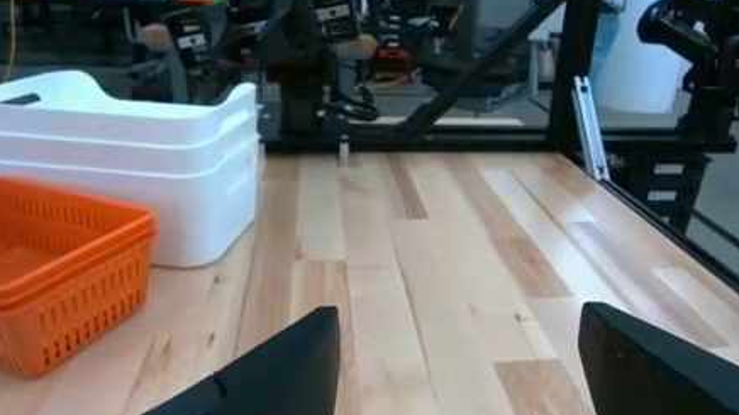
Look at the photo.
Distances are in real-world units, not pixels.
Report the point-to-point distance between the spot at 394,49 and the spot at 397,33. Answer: 104 millimetres
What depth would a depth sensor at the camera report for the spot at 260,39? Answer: 478 millimetres
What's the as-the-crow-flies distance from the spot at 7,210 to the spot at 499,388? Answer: 388 millimetres
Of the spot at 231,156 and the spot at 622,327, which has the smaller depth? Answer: the spot at 622,327
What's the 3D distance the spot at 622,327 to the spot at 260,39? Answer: 443 millimetres
